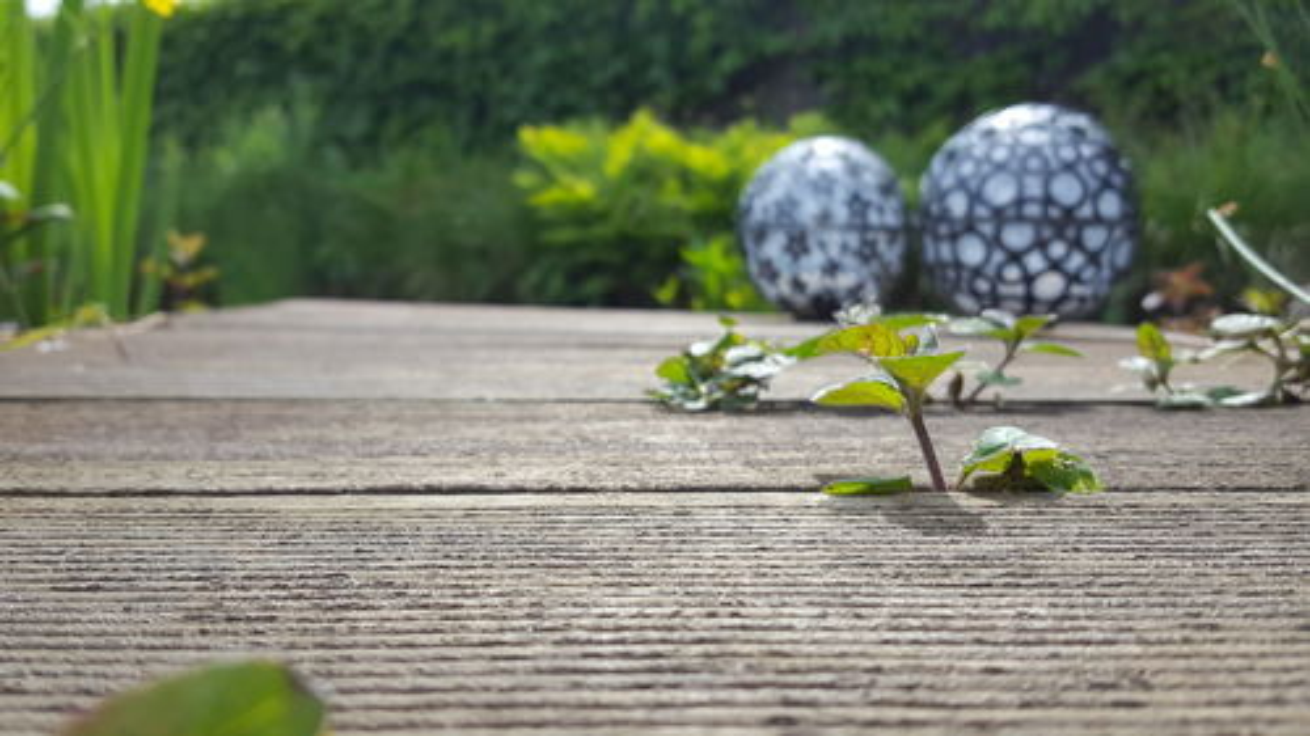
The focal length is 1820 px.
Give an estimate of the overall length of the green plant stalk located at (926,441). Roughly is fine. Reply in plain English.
The longest visible dimension of the green plant stalk located at (926,441) is 4 centimetres.

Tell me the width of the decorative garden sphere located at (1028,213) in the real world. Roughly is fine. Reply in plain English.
The estimated width of the decorative garden sphere located at (1028,213) is 22 centimetres.

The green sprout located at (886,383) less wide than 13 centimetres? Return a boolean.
True

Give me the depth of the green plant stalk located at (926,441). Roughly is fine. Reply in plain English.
The z-distance from the camera to the green plant stalk located at (926,441) is 70 centimetres.

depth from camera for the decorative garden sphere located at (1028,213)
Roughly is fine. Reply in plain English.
In this image, the depth of the decorative garden sphere located at (1028,213) is roughly 179 centimetres.

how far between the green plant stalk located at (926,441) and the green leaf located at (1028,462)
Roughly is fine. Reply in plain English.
Going straight from the green plant stalk located at (926,441) to the green leaf located at (1028,462) covers 4 centimetres.

